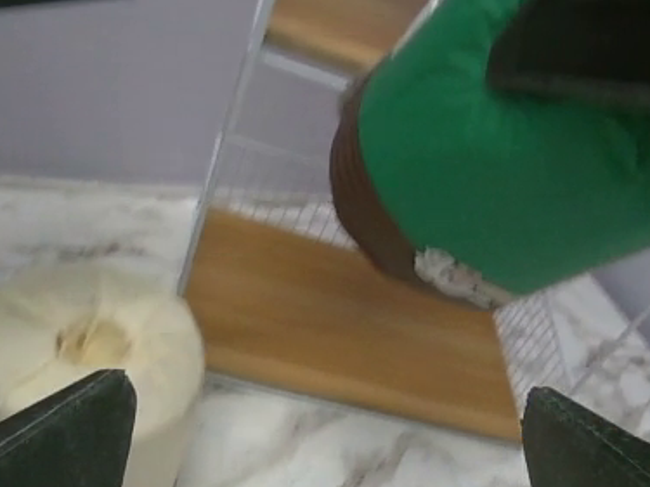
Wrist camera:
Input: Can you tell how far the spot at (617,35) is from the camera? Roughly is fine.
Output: 16 centimeters
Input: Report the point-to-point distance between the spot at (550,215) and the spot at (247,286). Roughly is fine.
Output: 38 centimeters
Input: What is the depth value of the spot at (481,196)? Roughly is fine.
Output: 22 centimeters
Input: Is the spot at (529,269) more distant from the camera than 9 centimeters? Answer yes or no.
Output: yes
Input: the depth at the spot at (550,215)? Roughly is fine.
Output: 21 centimeters
